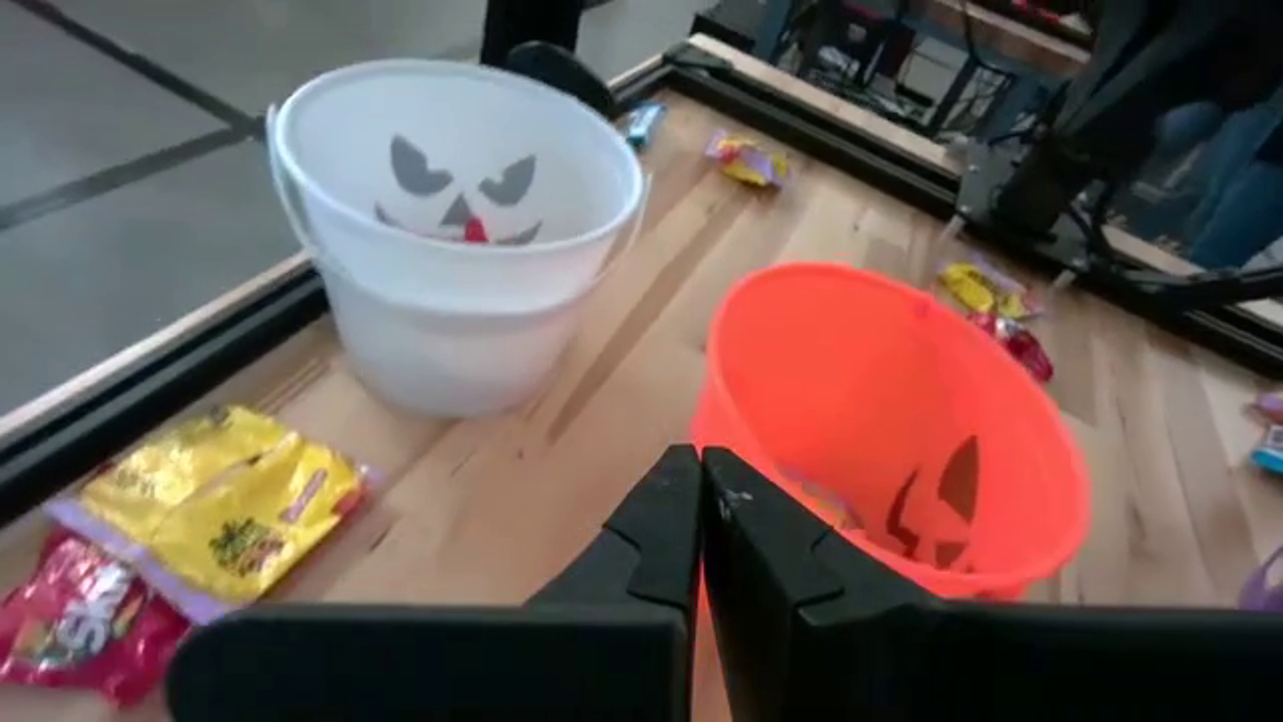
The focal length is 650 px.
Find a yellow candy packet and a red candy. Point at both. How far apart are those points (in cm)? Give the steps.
Yellow candy packet: at (229, 494), depth ~ 24.7 cm
Red candy: at (91, 630), depth ~ 20.7 cm
Gap in the image plane ~ 4.0 cm
Depth gap = 24.7 - 20.7 = 4.0 cm
Straight-line distance = sqrt(gap in the image plane**2 + depth gap**2) = sqrt(4.0**2 + 4.0**2) = 5.7 cm
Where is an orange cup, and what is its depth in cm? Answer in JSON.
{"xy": [867, 398], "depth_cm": 31.1}
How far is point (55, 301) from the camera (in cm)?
129.5
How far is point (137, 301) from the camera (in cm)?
134.8
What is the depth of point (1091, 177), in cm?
54.4
